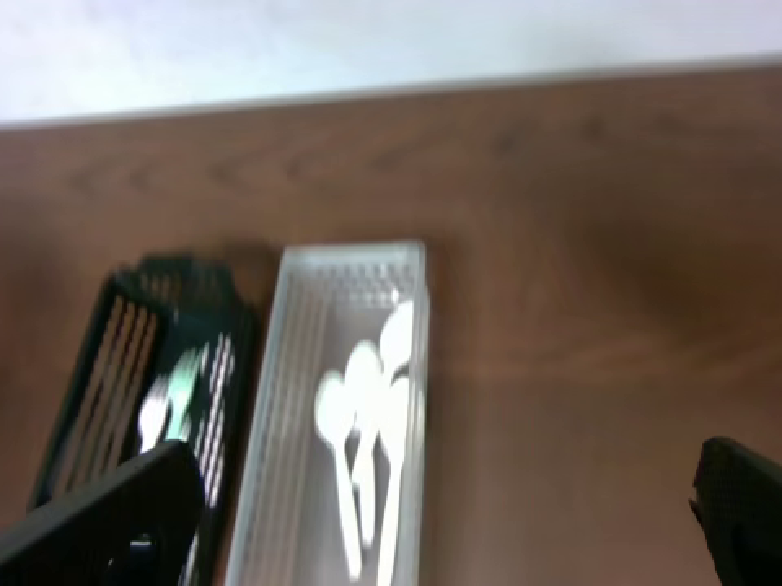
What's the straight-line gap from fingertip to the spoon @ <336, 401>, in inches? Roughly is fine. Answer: 16 inches away.
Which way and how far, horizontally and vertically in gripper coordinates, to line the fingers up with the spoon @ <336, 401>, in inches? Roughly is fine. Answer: It's 4 inches to the left and 9 inches down.
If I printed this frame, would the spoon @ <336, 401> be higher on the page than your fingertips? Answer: Yes.
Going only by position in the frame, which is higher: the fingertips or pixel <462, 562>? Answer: In the frame, the fingertips appear higher than pixel <462, 562>.
